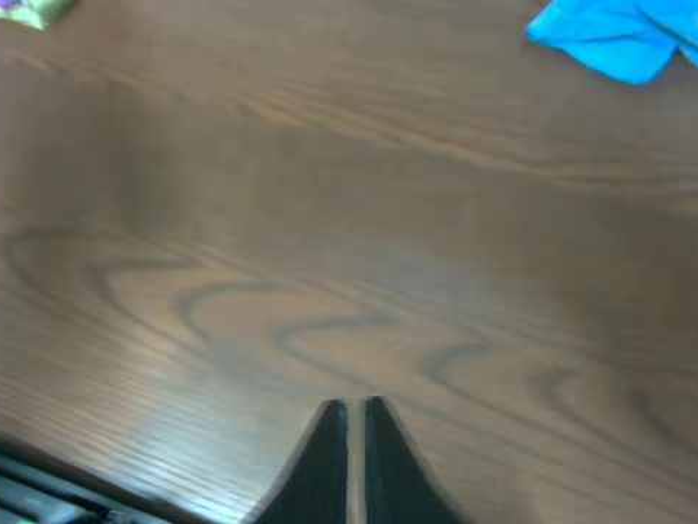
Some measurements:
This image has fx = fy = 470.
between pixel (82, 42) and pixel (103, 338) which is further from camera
pixel (82, 42)
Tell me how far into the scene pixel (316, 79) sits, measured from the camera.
54.1 cm
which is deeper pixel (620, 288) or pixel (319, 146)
pixel (319, 146)
